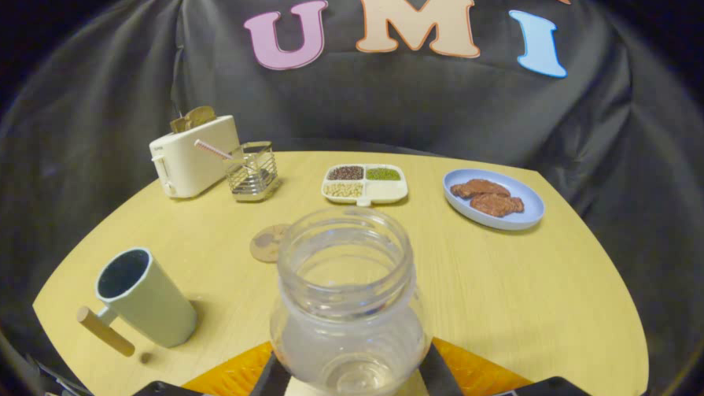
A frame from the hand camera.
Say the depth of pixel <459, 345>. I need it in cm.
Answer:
20.1 centimeters.
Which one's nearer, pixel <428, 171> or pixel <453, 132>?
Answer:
Pixel <428, 171>.
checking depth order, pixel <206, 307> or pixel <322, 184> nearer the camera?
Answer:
Pixel <206, 307>.
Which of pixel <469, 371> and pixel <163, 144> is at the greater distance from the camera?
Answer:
Pixel <163, 144>.
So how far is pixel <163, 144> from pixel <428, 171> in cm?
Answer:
57.9 centimeters.
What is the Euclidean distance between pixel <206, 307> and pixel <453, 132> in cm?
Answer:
73.2 centimeters.
